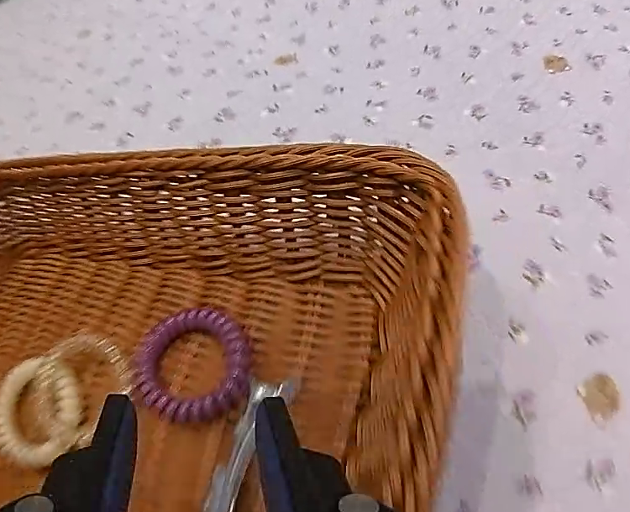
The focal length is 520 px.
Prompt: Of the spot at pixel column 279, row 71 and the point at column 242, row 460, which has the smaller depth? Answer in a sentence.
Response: That's the point at column 242, row 460.

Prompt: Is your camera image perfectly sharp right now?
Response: No, it's somewhat blurry

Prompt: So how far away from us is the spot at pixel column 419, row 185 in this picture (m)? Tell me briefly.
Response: Approximately 0.192 m.

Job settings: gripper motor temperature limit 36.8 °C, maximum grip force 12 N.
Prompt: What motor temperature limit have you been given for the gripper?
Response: 36.8 °C

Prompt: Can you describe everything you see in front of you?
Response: I see a brown woven basket on a pale surface with a small floral print. Inside are a purple coiled ring, a cream coiled ring, a clear coiled ring and a shiny, slender silvery or clear object. Two dark gripper fingers reach in from the bottom of the view.

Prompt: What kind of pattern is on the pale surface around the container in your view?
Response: Small scattered floral print

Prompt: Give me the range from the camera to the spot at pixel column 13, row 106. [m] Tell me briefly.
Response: Estimated at 0.431 m.

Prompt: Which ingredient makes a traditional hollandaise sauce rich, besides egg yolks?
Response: Butter

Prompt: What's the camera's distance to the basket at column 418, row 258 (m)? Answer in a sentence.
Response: The depth is 0.187 m.

